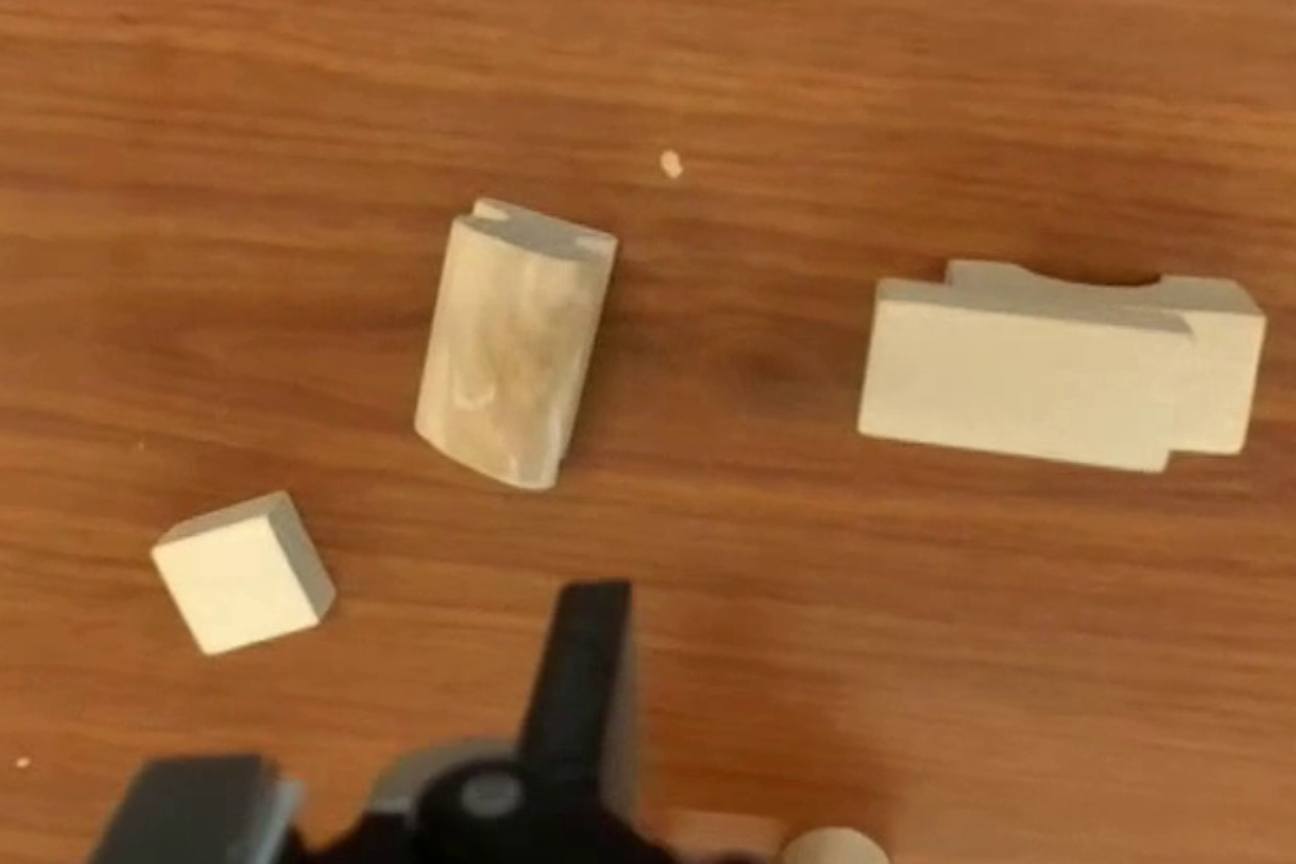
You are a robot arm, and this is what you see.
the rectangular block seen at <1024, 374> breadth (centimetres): 3.1
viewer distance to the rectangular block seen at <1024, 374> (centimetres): 29.7
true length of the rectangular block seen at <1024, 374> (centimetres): 5.9
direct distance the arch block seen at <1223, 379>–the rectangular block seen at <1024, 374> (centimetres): 4.1
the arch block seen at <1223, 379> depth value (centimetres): 30.6
